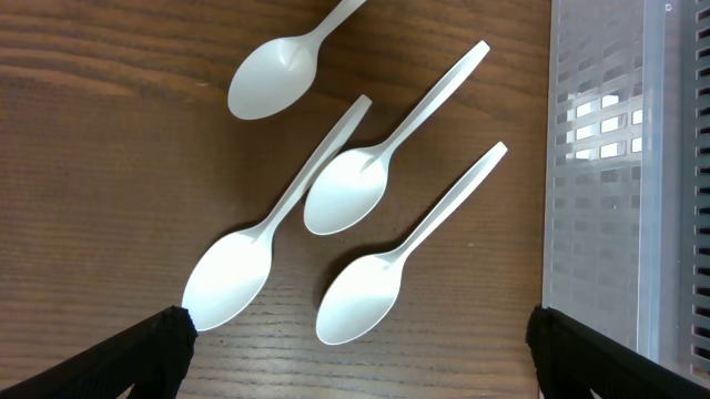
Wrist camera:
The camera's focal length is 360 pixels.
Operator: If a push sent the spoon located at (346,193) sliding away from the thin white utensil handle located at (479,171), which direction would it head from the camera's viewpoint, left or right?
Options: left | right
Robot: left
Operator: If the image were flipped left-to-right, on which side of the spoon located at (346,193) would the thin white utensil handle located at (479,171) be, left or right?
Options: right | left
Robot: left
